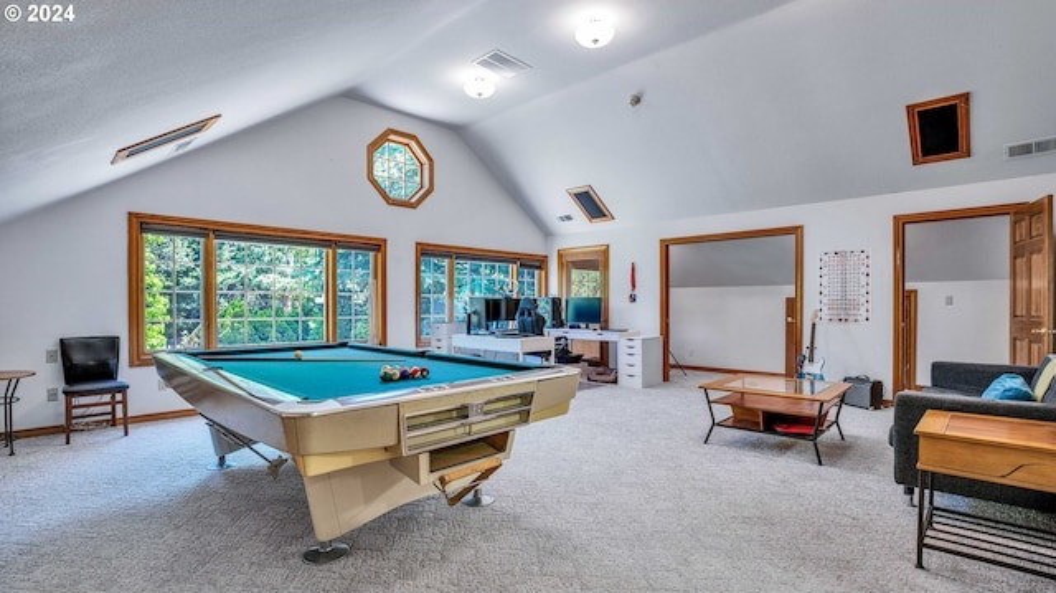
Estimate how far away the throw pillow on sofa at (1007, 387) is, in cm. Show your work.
Endpoints: (981, 394), (1034, 398)
Actual size ≈ 28.0 cm
Apparent size = √((1034 - 981)² + (398 - 394)²) = 53 px
Focal length ≈ 520 px
Distance = focal length × actual size / apparent size = 520 × 28.0 / 53 = 274.7 cm
